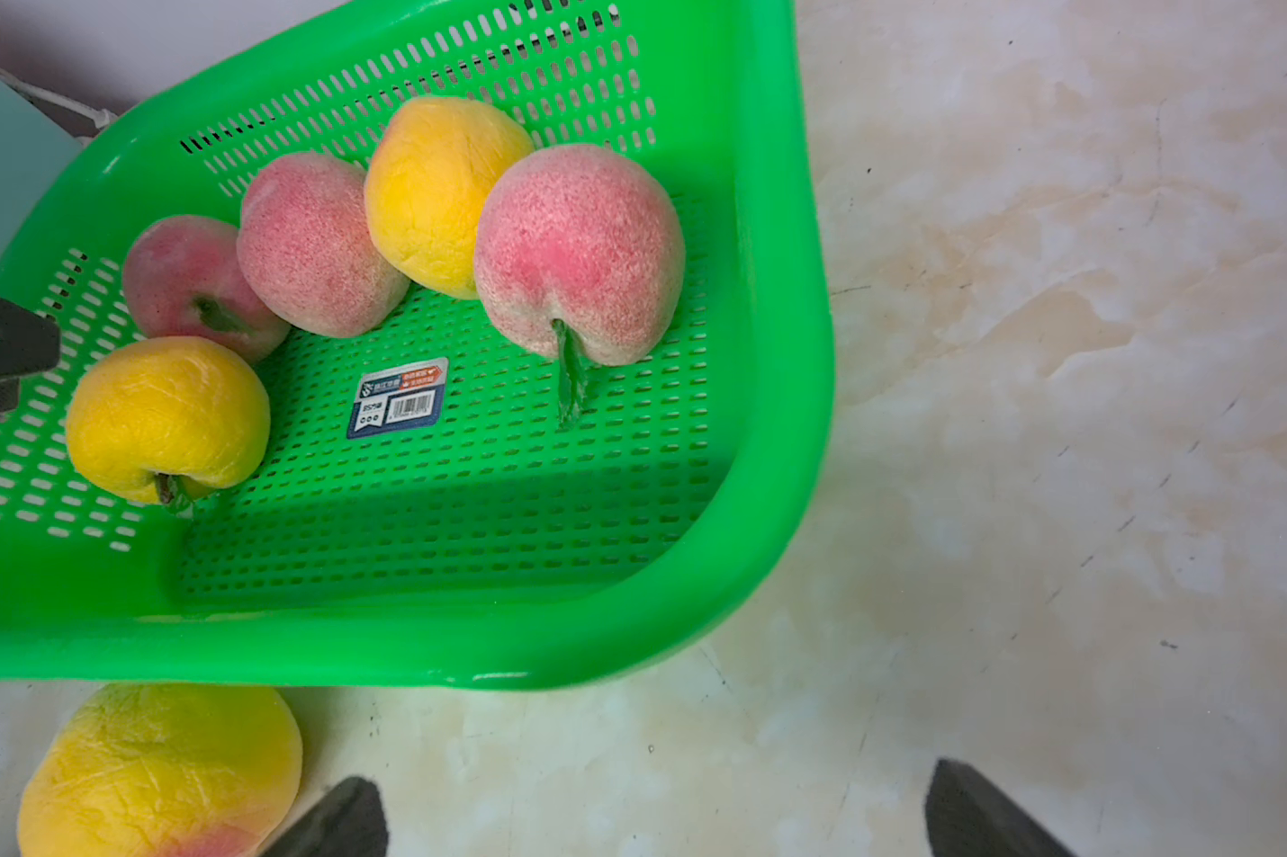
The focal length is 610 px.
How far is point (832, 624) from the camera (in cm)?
19.7
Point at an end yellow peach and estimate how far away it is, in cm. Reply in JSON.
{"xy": [161, 789], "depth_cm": 19.0}
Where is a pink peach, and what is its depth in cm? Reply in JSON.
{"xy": [580, 245], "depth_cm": 20.5}
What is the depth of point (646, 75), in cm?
26.5
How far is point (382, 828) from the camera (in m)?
0.094
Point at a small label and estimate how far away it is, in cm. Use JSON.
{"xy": [400, 396], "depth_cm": 29.9}
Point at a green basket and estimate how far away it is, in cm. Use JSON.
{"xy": [490, 549], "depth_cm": 25.0}
